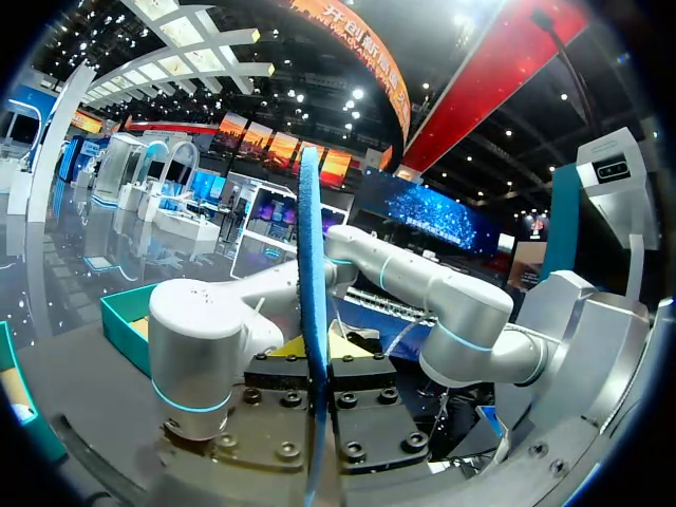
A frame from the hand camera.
Find the distance between the surface at (332, 134) and the surface at (142, 247).
approx. 6.20 m
How far is the surface at (332, 134) from me, looking through this camera?
approx. 6.52 m
What's farther from the viewpoint: the surface at (481, 171) or the surface at (481, 259)?
the surface at (481, 171)
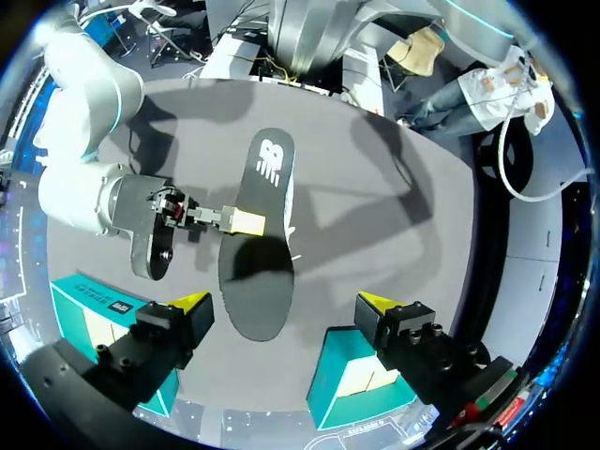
Find the distance between the surface at (258, 162) and the insole near (258, 300).
approx. 0.16 m
How far is the insole near (258, 300) from me, looking through this camera?
approx. 0.21 m
What's farther from the viewpoint: the surface at (258, 162) or the surface at (211, 159)?
the surface at (211, 159)
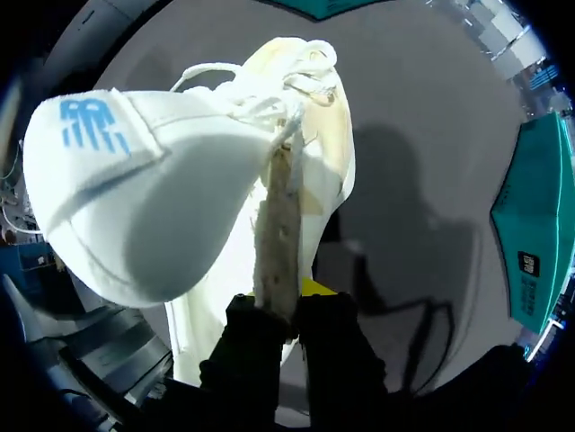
Find the distance between the surface at (407, 267) and the surface at (414, 229).
approx. 0.05 m
How far is the surface at (335, 270) from me, looking through this camera?
approx. 0.21 m
What's farther from the viewpoint: the surface at (358, 76) or the surface at (157, 74)?
the surface at (157, 74)
